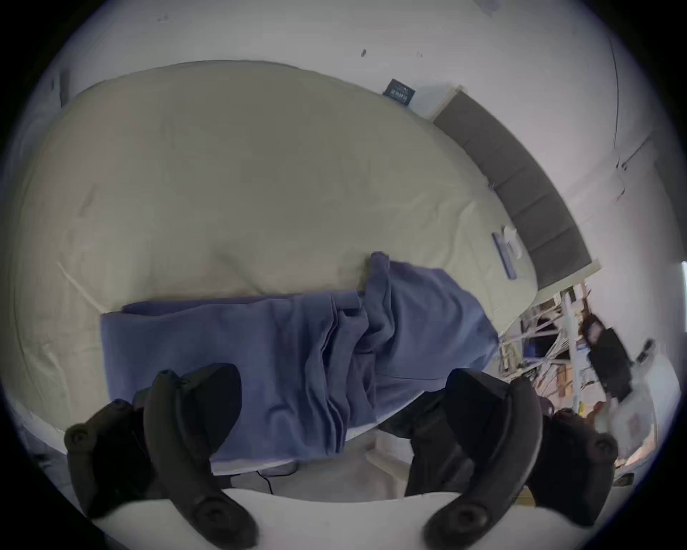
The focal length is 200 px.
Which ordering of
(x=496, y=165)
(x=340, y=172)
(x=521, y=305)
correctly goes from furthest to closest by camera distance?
1. (x=496, y=165)
2. (x=521, y=305)
3. (x=340, y=172)

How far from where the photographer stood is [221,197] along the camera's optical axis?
195 mm

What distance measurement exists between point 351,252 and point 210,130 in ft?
0.989

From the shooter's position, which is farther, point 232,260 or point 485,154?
point 485,154

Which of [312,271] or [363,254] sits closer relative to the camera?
[312,271]

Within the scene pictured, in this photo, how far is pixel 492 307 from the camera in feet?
1.285

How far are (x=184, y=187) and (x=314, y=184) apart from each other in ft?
0.576

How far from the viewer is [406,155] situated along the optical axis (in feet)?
1.563

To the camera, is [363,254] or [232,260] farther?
[363,254]

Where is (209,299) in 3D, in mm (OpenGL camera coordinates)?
(-119, -21, -154)

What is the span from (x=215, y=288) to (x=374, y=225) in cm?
22.5

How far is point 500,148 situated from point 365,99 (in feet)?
2.190

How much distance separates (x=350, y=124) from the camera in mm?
419

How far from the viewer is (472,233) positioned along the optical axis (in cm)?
47.5

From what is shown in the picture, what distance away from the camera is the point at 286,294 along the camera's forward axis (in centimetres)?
19.4

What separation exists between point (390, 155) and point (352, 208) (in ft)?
0.848

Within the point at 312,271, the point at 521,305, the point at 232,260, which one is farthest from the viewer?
the point at 521,305

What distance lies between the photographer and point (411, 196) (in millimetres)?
384

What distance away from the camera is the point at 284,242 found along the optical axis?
21.3 cm

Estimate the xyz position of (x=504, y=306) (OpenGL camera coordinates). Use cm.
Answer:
(43.3, -8.2, -43.2)

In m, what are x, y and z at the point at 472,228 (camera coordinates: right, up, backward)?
(0.362, 0.134, -0.488)

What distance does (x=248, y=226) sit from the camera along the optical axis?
20.0 cm

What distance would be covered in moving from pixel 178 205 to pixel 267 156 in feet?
0.481
